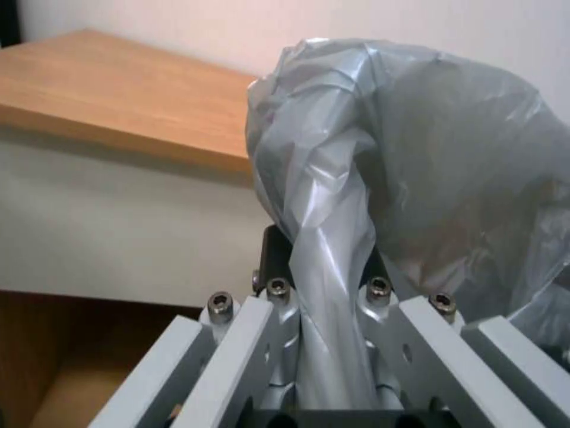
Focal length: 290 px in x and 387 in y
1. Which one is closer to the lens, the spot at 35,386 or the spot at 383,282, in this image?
It looks like the spot at 383,282 is nearer.
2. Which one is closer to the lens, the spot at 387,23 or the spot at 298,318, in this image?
It looks like the spot at 298,318 is nearer.
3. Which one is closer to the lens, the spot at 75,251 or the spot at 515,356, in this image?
It looks like the spot at 515,356 is nearer.
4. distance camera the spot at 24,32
I'd estimate 19.2in.
